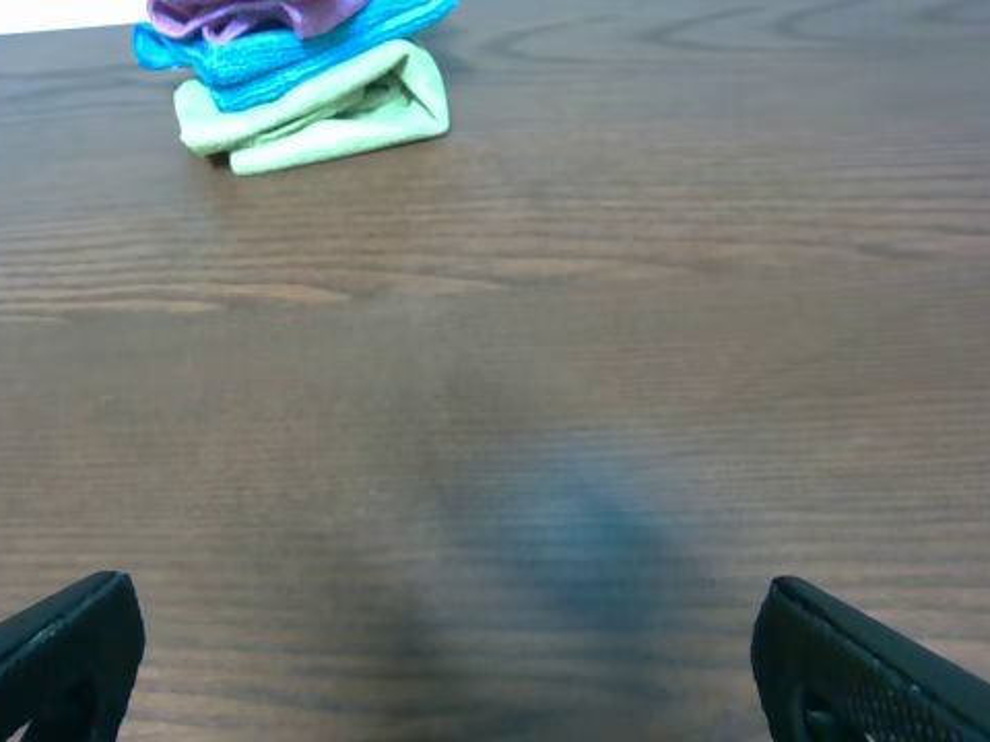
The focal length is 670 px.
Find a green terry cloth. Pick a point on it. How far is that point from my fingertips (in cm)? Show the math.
Where the fingertips would meet: at (432, 609), depth: about 9.5 cm
Green terry cloth: at (368, 106), depth: about 39.1 cm
Ahead = object depth - fingertip depth = 39.1 - 9.5 = 29.6 cm
Right of the fingertips: about -4.1 cm
Down from the fingertips: about -18.9 cm
Distance = sqrt(ahead^2 + right^2 + down^2) = sqrt(29.6^2 + (-4.1)^2 + (-18.9)^2) = 35.4 cm
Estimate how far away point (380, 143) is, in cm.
39.4
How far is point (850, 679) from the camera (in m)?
0.073
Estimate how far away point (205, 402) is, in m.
0.282
